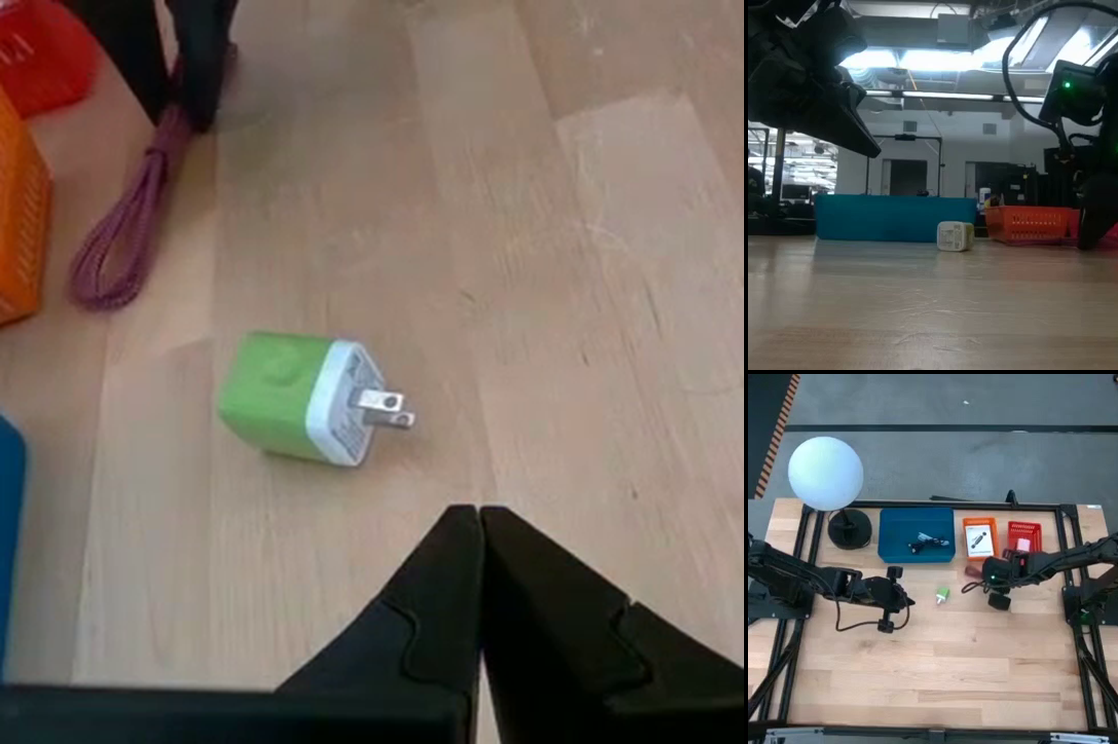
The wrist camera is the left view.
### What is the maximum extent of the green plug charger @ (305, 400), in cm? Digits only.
5.9

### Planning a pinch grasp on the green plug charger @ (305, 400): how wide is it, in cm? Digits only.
3.7

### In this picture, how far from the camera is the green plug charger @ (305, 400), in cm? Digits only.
21.3

